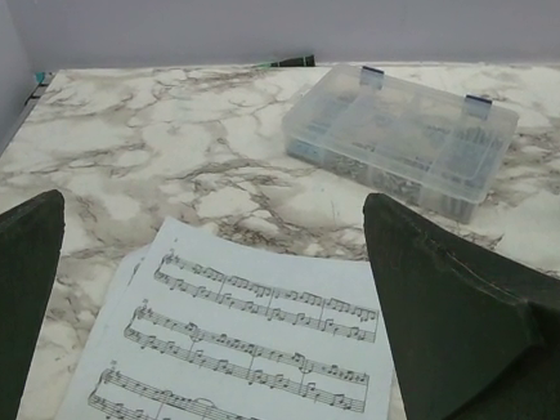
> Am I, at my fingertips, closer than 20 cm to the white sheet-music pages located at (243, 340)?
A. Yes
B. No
B.
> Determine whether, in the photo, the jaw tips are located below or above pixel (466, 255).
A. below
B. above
B.
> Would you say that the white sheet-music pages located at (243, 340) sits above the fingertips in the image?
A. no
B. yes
A.
